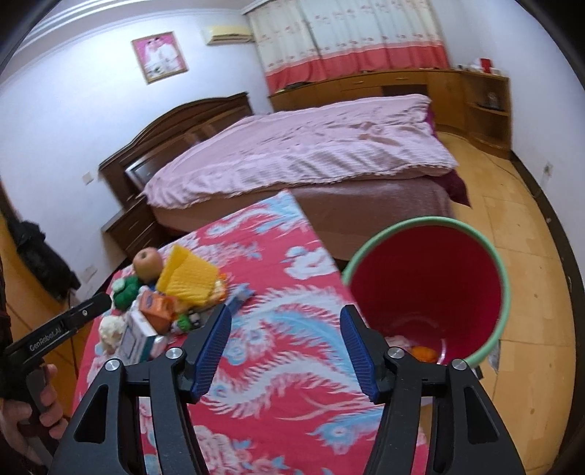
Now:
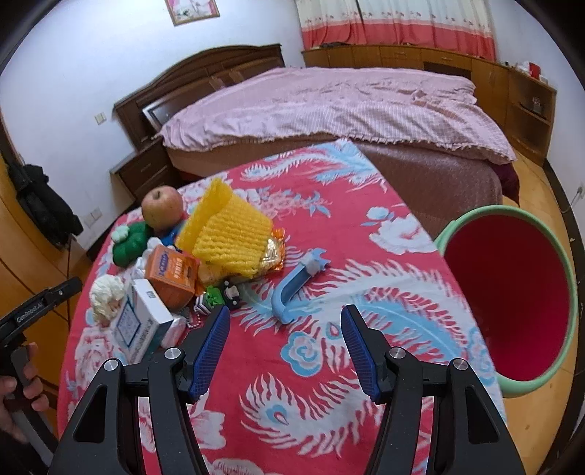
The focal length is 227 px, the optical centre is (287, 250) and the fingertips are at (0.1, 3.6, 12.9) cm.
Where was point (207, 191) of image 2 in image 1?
[172, 253]
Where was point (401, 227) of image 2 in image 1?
[309, 259]
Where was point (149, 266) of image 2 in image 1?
[140, 303]
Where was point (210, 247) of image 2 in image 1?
[176, 288]
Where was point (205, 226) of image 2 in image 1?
[172, 275]
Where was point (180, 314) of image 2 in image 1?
[163, 334]
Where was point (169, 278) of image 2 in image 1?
[154, 310]
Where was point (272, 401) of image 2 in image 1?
[217, 383]
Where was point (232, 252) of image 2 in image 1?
[190, 290]
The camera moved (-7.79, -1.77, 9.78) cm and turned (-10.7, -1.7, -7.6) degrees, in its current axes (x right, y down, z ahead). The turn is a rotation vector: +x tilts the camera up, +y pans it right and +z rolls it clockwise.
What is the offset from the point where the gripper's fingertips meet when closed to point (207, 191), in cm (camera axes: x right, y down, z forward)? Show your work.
In image 1: (172, 253)
Lens distortion: too large to triangulate
Depth ≈ 19.1 cm
Right of the camera ≈ -7.2 cm
Down from the camera ≈ -5.3 cm
Offset = (right, down, depth) − fingertips = (-7.2, -5.3, 19.1) − (0.1, 3.6, 12.9) = (-7.3, -8.9, 6.2) cm
Would closing now pinch that exact spot? no
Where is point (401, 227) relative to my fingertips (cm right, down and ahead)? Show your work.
In image 1: (309, 259)
Lens distortion: too large to triangulate
Depth ≈ 21.8 cm
Right of the camera ≈ 12.1 cm
Down from the camera ≈ -2.4 cm
Offset = (right, down, depth) − fingertips = (12.1, -2.4, 21.8) − (0.1, 3.6, 12.9) = (12.0, -6.0, 8.9) cm
Would closing now pinch that exact spot? no
